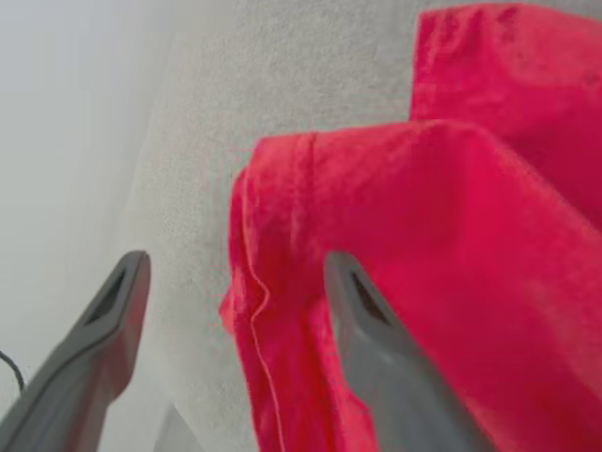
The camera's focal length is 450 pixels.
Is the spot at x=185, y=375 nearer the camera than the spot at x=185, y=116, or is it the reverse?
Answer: The spot at x=185, y=375
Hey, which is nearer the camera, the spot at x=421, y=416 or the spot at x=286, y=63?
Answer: The spot at x=421, y=416
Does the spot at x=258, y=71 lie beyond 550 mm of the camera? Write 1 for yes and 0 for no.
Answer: 0
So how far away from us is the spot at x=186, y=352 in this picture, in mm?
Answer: 280 mm
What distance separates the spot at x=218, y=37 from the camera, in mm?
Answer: 353 mm
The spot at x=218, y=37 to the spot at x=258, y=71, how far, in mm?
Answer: 92 mm
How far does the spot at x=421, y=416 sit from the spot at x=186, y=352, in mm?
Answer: 234 mm
